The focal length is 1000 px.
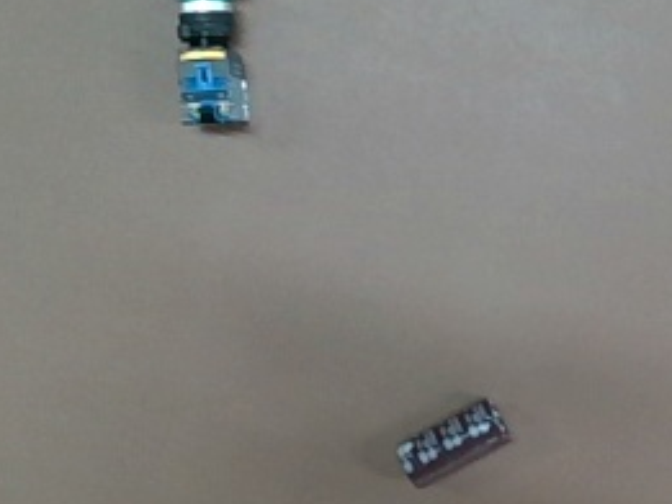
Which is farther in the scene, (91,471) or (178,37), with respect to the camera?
(91,471)

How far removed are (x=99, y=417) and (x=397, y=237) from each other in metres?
0.21

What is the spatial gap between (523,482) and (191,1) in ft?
1.09

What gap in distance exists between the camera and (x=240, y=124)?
1.928ft

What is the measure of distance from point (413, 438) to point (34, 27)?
32.3 cm

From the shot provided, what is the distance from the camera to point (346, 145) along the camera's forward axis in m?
0.58

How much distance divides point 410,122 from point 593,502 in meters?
0.25

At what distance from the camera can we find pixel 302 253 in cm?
59.1

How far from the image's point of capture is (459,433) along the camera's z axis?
1.857ft

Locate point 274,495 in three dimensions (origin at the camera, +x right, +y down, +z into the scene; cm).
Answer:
(-3.7, 14.9, 60.8)

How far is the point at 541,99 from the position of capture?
563 millimetres

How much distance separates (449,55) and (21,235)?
0.27 metres

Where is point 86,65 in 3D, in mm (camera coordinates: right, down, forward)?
(-141, -106, 597)

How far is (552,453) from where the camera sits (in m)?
0.58

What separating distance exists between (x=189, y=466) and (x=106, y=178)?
0.588ft

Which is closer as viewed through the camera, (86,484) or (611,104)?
(611,104)

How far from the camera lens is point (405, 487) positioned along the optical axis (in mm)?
596

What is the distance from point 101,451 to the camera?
621 millimetres

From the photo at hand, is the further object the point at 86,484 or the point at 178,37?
the point at 86,484

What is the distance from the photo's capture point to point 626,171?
56.0cm

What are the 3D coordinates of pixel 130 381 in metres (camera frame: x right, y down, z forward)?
(-0.123, 0.079, 0.614)
